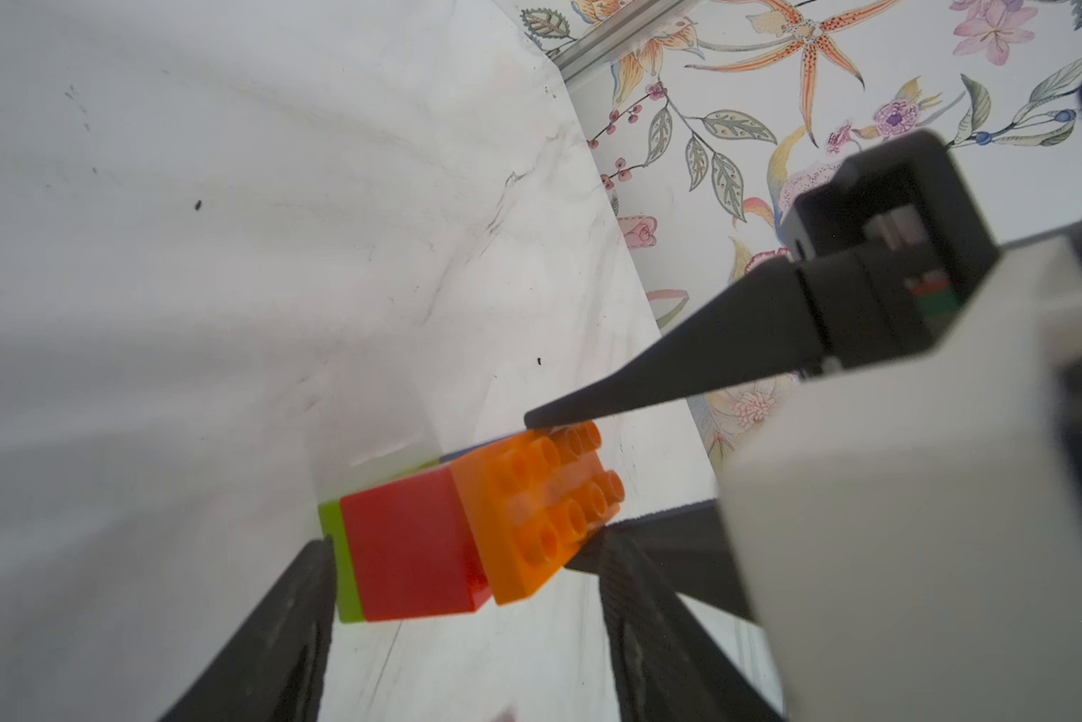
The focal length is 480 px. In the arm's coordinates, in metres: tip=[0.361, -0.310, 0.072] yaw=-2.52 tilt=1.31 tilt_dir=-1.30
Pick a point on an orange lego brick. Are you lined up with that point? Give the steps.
Orange lego brick: at (537, 488)
Where the gripper would land if it went straight down: (284, 599)
Error right in the picture ≈ 0.019 m
Error up in the picture ≈ 0.017 m
Picture right, in the arm's axes = (cos(yaw), sin(yaw)) = (cos(-2.52), sin(-2.52)) = (-0.813, -0.582)
Picture up, in the arm's axes = (-sin(yaw), cos(yaw)) = (0.582, -0.813)
Move = error right · picture right + error up · picture up = 0.019 · (-0.813, -0.582) + 0.017 · (0.582, -0.813) = (-0.006, -0.025) m
Goal = tip + move = (0.361, -0.310) + (-0.006, -0.025) = (0.355, -0.335) m
Distance to move = √((-0.006)² + (-0.025)²) = 0.026 m
Lined up (within 0.02 m)? 0.026 ≥ 0.02, so no
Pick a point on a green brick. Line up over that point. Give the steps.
Green brick: at (329, 518)
Where the gripper would land if it went straight down: (284, 599)
Error right in the picture ≈ 0.007 m
Error up in the picture ≈ 0.020 m
Picture right, in the arm's axes = (cos(yaw), sin(yaw)) = (cos(-2.52), sin(-2.52)) = (-0.813, -0.582)
Picture up, in the arm's axes = (-sin(yaw), cos(yaw)) = (0.582, -0.813)
Move = error right · picture right + error up · picture up = 0.007 · (-0.813, -0.582) + 0.020 · (0.582, -0.813) = (0.006, -0.020) m
Goal = tip + move = (0.361, -0.310) + (0.006, -0.020) = (0.367, -0.330) m
Distance to move = √(0.006² + (-0.020)²) = 0.021 m
Already lined up (within 0.02 m)? 0.021 ≥ 0.02, so no
